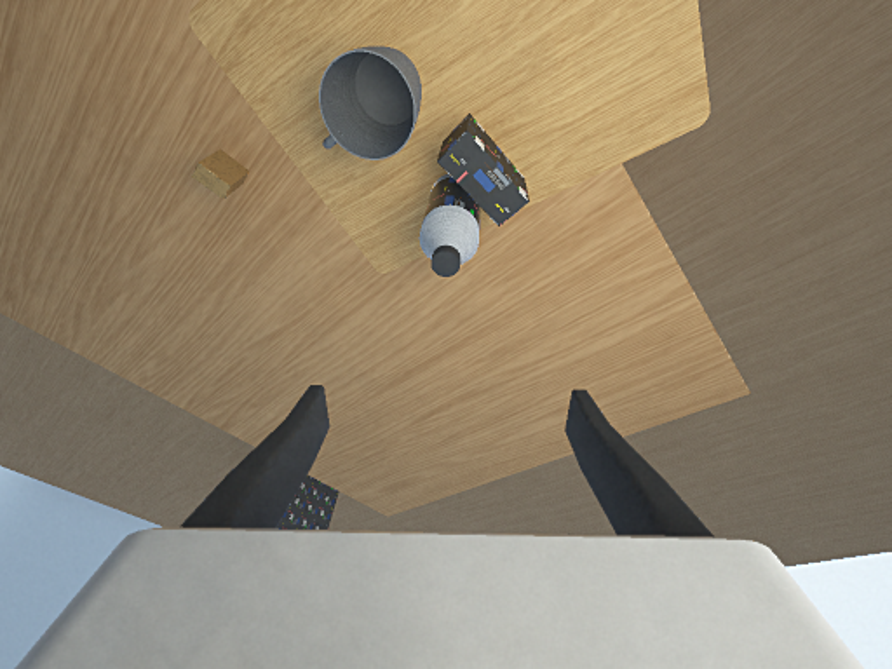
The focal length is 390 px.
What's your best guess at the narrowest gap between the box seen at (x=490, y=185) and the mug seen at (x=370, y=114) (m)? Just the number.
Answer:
0.038
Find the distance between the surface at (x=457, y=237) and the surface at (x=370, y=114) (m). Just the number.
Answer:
0.196
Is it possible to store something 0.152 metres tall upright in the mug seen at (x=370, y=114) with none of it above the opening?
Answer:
no
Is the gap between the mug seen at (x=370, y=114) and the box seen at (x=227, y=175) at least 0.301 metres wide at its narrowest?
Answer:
no
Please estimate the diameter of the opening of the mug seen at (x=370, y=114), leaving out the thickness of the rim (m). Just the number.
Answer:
0.088
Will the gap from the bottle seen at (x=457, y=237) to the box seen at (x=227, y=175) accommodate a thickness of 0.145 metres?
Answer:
yes
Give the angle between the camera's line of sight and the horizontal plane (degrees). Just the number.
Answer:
48
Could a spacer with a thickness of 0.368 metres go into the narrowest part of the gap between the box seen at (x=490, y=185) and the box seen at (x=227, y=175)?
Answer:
no
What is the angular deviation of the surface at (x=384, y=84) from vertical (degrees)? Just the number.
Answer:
90
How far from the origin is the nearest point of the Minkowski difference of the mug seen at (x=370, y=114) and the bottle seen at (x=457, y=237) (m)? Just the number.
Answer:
0.068
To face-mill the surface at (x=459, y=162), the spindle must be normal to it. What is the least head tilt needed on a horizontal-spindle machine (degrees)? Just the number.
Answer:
90
